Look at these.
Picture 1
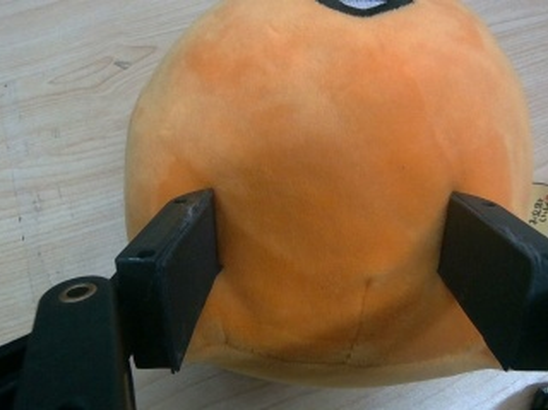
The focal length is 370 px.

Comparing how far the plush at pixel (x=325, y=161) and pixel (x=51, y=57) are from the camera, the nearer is the plush at pixel (x=325, y=161).
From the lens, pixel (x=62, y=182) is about 19.0 cm away.
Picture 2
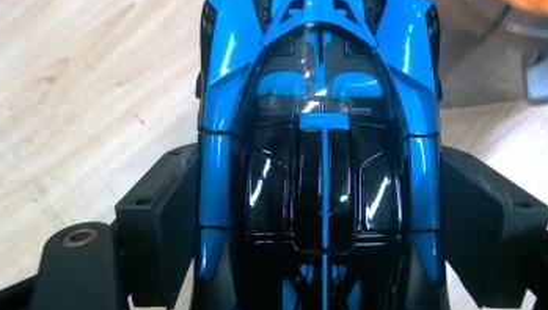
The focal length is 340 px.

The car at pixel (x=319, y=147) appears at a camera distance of 8.0 cm.
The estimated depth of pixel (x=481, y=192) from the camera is 7.3 cm.
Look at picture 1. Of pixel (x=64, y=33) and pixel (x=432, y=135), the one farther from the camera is pixel (x=64, y=33).
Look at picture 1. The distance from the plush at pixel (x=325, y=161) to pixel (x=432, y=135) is 2.8 cm.
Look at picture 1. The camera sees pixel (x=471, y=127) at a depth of 9.5 cm.
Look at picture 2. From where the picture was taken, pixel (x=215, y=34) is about 9.1 cm away.
